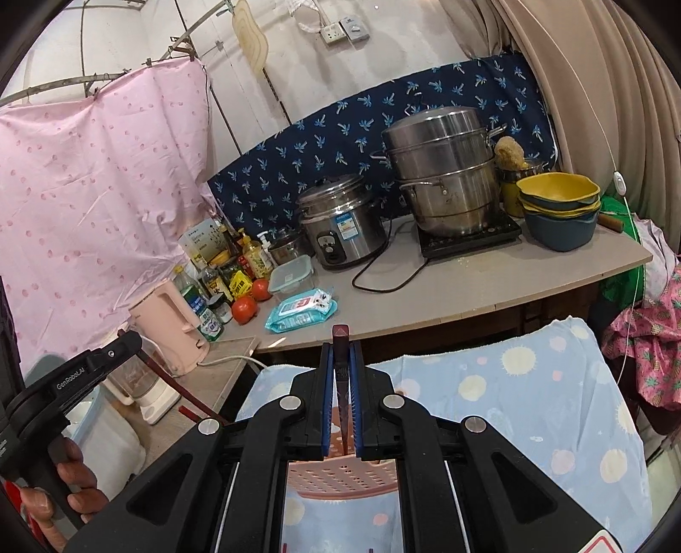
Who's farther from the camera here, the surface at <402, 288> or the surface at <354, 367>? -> the surface at <402, 288>
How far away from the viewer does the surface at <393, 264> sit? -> ~74.4 cm
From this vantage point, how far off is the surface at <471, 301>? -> ~48.4 cm
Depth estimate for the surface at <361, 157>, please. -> ~89.1 cm
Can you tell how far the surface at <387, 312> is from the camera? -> ~57.0 cm
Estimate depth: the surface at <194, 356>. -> ~62.8 cm
